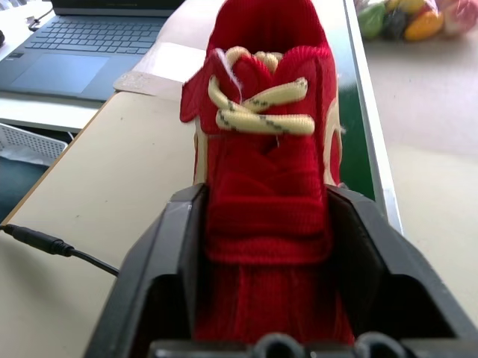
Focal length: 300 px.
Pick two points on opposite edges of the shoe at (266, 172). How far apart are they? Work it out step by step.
Actual size: about 5.3 cm
Opposite edges: (195, 177), (338, 168)
Size in pixels = sqrt((338 - 195)^2 + (177 - 168)^2) = 143 px
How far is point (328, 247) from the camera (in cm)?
8.1
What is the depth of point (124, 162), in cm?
23.7
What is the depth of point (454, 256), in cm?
17.1
